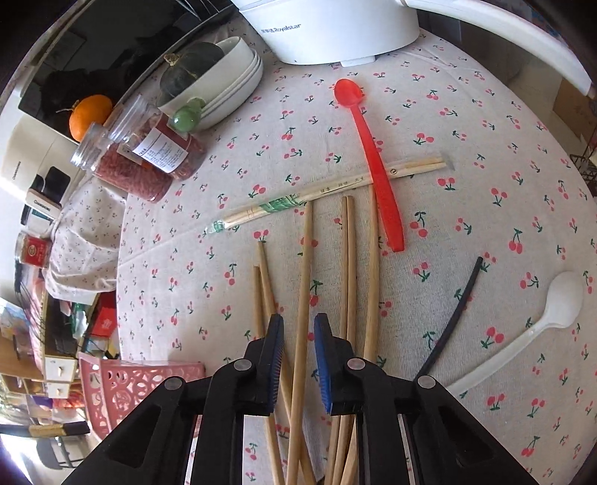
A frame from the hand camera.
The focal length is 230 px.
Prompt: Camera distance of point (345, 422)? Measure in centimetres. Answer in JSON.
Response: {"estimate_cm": 11.5}

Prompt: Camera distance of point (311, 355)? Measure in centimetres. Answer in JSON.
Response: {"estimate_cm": 14.3}

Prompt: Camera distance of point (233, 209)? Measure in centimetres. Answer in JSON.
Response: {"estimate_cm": 20.1}

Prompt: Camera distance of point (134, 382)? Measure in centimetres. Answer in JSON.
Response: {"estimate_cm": 10.9}

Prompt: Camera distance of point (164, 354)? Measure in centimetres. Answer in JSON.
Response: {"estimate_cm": 20.1}

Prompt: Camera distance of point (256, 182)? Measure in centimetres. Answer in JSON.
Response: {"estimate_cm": 19.8}

